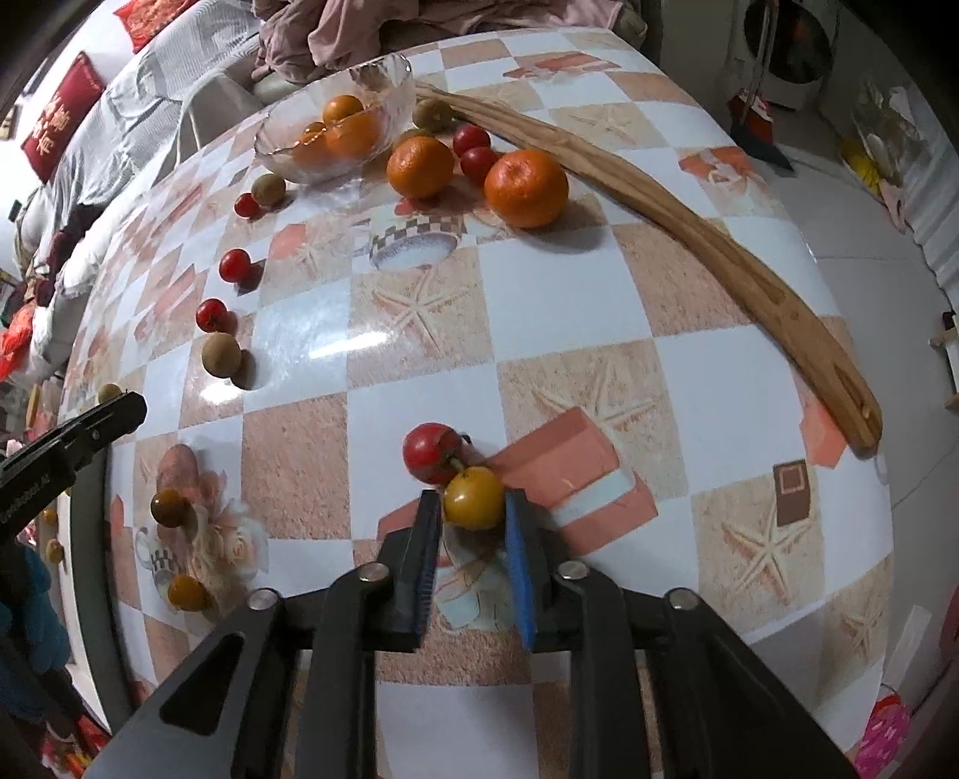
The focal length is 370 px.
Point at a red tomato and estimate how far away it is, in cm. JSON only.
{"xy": [432, 452], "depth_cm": 12.1}
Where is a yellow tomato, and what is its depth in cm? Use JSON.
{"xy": [474, 497], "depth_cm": 11.6}
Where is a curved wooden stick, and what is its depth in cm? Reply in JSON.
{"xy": [719, 239], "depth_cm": 12.9}
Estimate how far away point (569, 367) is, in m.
0.141
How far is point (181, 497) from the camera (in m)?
0.159
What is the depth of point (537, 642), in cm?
6.6
